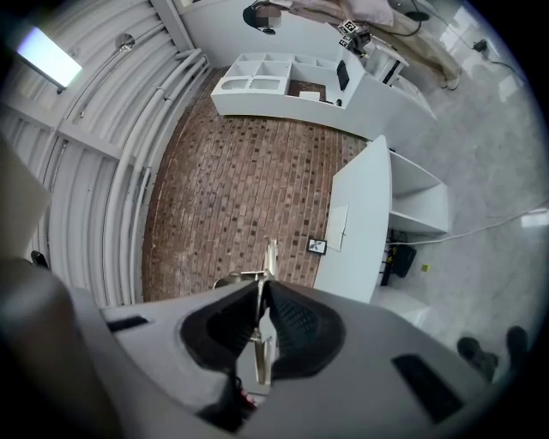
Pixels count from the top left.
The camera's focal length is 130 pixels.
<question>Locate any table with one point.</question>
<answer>(364, 224)</answer>
